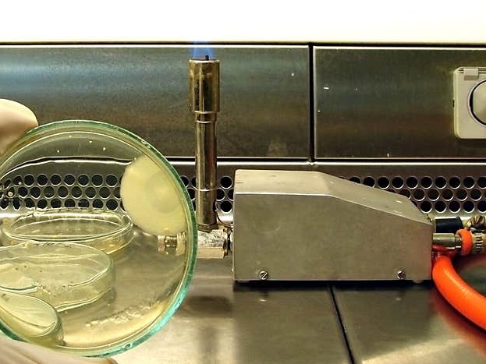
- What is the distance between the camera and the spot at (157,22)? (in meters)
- approximately 0.841 metres
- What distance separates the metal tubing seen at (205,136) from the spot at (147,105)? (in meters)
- approximately 0.144 metres
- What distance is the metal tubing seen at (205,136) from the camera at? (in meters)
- approximately 0.700 metres
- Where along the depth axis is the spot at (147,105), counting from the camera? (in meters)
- approximately 0.830 metres
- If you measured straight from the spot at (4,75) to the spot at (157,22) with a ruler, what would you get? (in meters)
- approximately 0.148 metres
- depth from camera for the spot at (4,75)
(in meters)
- approximately 0.829 metres
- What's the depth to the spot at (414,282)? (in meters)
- approximately 0.740 metres
